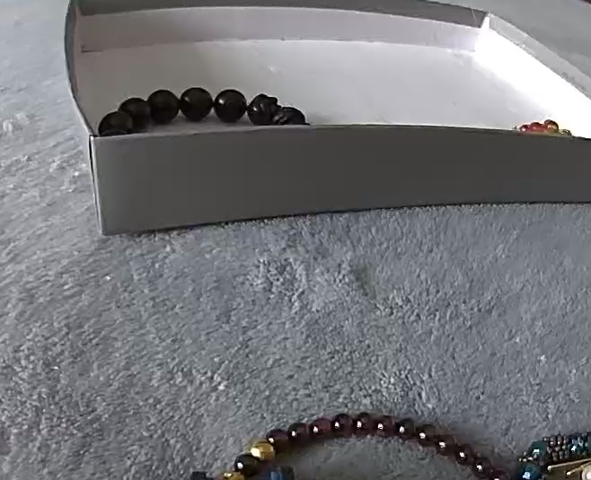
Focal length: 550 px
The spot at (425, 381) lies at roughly 15 centimetres from the camera.
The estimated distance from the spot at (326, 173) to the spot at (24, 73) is 20 centimetres.
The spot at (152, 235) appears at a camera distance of 18 centimetres.
